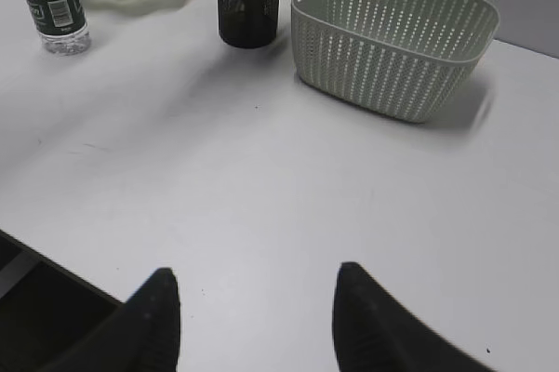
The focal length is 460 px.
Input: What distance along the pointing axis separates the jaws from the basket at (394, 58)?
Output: Approx. 35.5 centimeters.
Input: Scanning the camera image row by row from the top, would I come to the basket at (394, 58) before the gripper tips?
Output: Yes.
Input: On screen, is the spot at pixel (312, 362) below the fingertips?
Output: Yes.
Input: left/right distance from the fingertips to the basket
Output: I'd say 13.7 centimeters to the right.
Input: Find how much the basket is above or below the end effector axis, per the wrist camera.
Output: Target offset 2.1 centimeters up.
